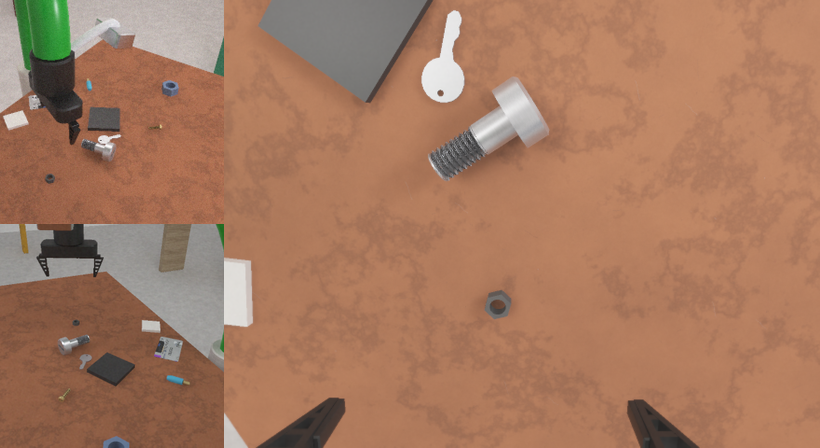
Input: Tell me how far into the scene the nut near [498, 311] sits, measured from the camera. In cm, please.
Output: 28.5cm.
Input: In terms of distance from the camera, does the spot at [430, 270] exceed the tile near [346, 36]? Return a boolean.
Output: True
Input: Hey, which is nearer the camera, the spot at [415, 268] or the bolt near [492, 131]?
Output: The bolt near [492, 131].
Input: I want to know how far the nut near [498, 311] is from the key near [445, 66]. In cm, please.
Output: 15.9cm.
Input: I'm trying to figure out if the spot at [458, 386] or the key near [445, 66] is closer to the camera. Which?
Output: The key near [445, 66].
